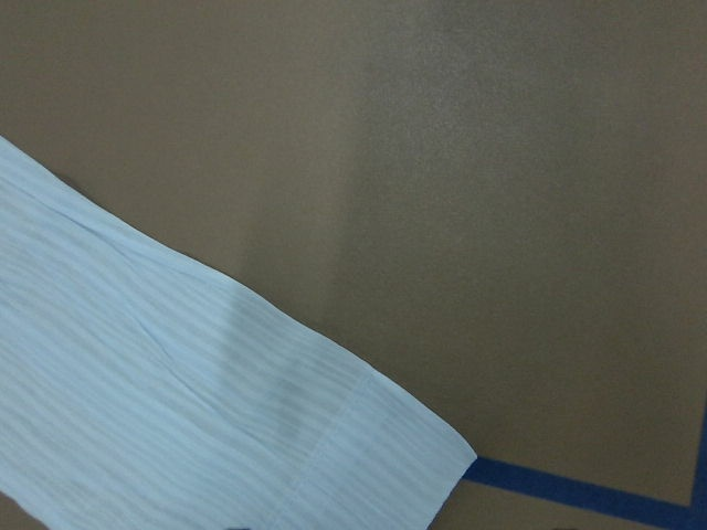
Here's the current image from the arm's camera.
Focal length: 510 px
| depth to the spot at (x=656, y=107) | 21.3 centimeters |
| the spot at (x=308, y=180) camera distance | 21.6 centimeters |
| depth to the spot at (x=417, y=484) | 19.6 centimeters |
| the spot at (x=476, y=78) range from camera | 21.8 centimeters |
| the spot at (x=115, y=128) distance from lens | 22.3 centimeters |
